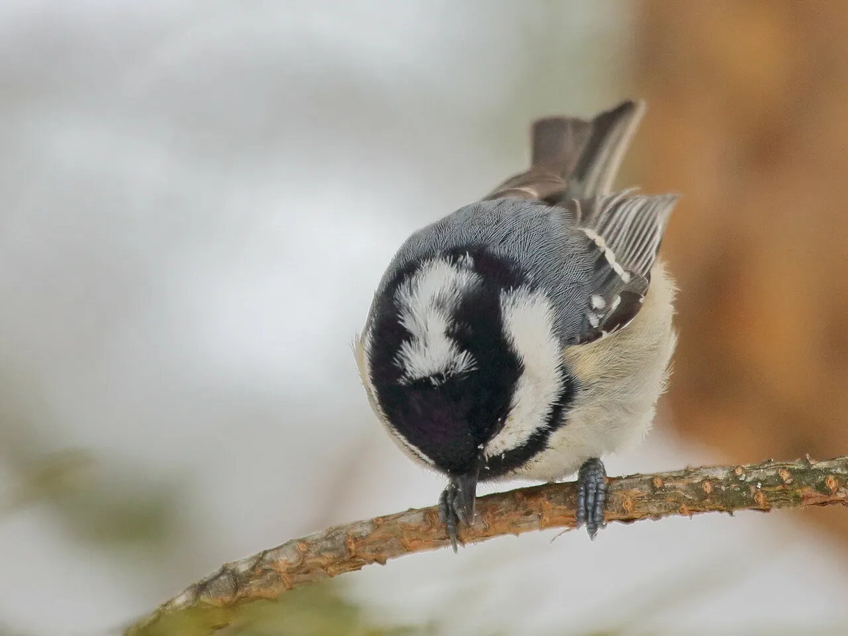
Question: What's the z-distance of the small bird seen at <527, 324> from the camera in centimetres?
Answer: About 19.0 cm.

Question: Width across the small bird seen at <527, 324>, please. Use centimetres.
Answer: About 4.8 cm.

